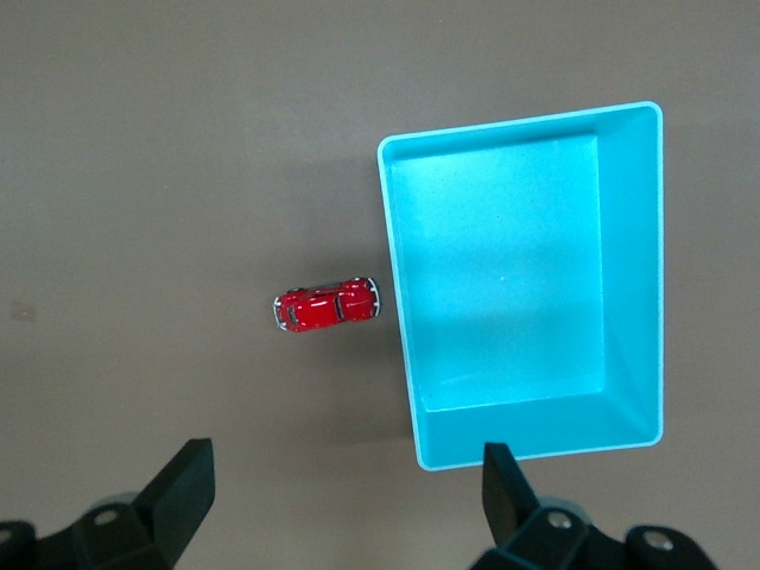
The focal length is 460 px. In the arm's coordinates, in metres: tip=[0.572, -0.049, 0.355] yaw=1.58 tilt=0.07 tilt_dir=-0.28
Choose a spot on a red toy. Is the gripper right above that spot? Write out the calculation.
Red toy: at (327, 304)
Spot straight below the gripper: (375, 285)
Offset right in the picture ≈ -0.050 m
Offset up in the picture ≈ -0.016 m
Picture right, in the arm's axes = (cos(yaw), sin(yaw)) = (cos(1.58), sin(1.58)) = (-0.009, 1.000)
Picture up, in the arm's axes = (-sin(yaw), cos(yaw)) = (-1.000, -0.009)
Move = offset right × picture right + offset up × picture up = -0.050 × (-0.009, 1.000) + (-0.016) × (-1.000, -0.009) = (0.016, -0.050) m
Target = tip + move = (0.572, -0.049) + (0.016, -0.050) = (0.588, -0.099) m
Length of the move = √(0.016² + (-0.050)²) = 0.052 m
Lined up (within 0.02 m)? 0.052 ≥ 0.02, so no
